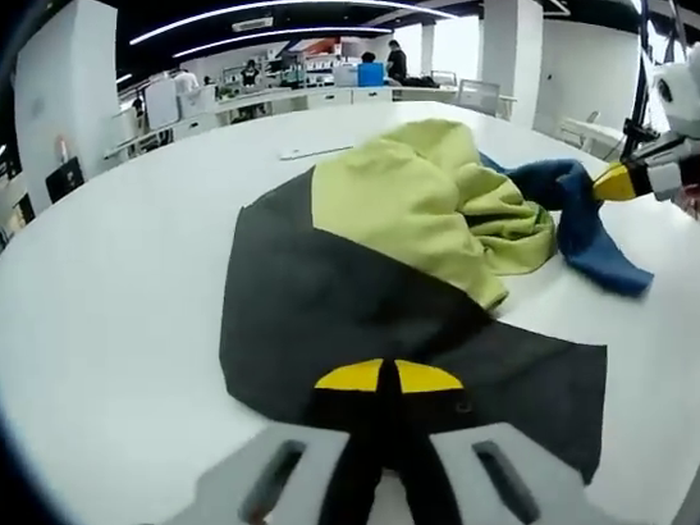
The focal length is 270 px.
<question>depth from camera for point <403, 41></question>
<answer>502.6 cm</answer>
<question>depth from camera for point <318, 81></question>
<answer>456.3 cm</answer>
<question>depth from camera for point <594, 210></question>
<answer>15.5 cm</answer>
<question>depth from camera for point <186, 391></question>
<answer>11.5 cm</answer>
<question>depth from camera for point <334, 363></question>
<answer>12.4 cm</answer>
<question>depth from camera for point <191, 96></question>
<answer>153.0 cm</answer>
